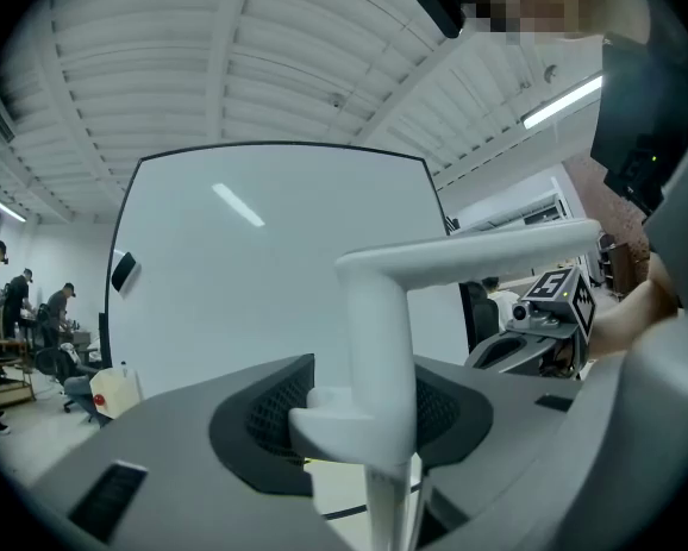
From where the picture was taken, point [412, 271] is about 2.5 inches away.
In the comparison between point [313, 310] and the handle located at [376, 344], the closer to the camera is the handle located at [376, 344].
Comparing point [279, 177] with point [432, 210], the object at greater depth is point [432, 210].
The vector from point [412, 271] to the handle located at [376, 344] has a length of 1.2 inches.
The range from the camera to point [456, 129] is 60.4 inches.
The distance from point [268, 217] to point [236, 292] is 8.7 inches.
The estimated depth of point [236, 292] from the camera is 16.5 inches.
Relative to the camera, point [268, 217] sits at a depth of 18.5 inches.
